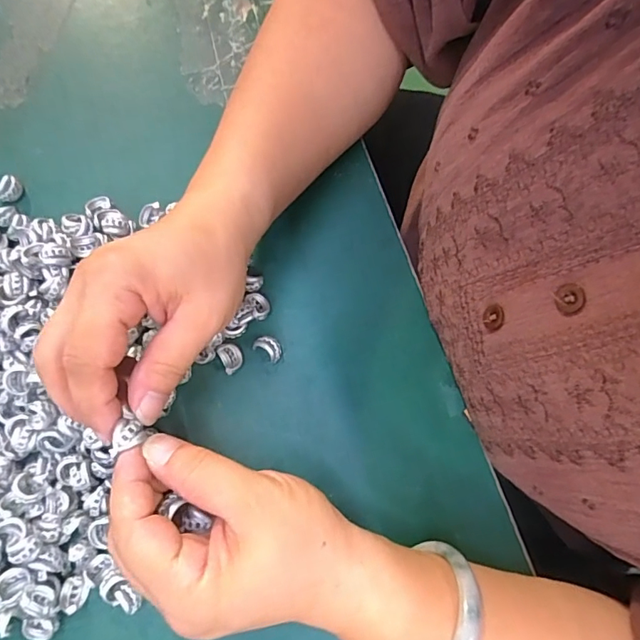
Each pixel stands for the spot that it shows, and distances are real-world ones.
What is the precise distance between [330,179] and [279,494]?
210 mm

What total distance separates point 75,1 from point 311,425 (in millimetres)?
356

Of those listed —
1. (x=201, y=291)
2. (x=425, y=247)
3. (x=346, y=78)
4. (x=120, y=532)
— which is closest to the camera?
(x=120, y=532)

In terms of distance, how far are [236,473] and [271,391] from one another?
0.095m

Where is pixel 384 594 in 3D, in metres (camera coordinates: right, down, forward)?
(0.027, 0.114, 0.194)

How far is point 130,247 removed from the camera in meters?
0.198

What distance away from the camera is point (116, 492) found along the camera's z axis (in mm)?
185

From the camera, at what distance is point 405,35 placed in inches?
10.71

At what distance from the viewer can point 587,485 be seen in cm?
20.6

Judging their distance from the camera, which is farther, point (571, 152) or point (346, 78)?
point (346, 78)

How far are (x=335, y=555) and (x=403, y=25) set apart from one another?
0.280 meters

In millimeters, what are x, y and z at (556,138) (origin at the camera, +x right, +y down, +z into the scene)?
(100, -76, 195)

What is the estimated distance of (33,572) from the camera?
9.86 inches

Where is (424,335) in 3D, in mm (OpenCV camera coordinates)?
(66, 10, 293)

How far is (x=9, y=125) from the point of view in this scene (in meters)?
0.325

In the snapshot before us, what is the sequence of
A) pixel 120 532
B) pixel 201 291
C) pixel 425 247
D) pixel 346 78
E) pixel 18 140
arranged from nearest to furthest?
pixel 120 532, pixel 201 291, pixel 346 78, pixel 425 247, pixel 18 140

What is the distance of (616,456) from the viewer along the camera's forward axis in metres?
0.187

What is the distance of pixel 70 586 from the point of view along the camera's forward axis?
0.849 ft

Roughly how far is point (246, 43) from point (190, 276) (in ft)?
0.747

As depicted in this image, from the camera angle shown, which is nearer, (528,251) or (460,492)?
(528,251)

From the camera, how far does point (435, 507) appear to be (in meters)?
0.271

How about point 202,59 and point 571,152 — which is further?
point 202,59

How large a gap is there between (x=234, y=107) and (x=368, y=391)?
18.1 centimetres
